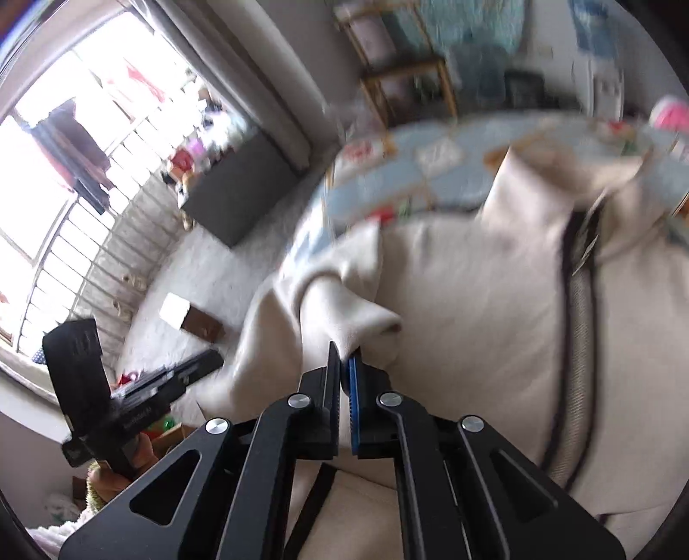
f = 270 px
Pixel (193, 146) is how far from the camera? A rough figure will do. About 113 cm
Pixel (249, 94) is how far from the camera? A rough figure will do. About 106 cm
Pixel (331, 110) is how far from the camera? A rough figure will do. About 117 cm
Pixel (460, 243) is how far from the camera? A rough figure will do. About 22 cm
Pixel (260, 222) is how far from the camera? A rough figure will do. About 137 cm
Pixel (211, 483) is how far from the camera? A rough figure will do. About 5 cm
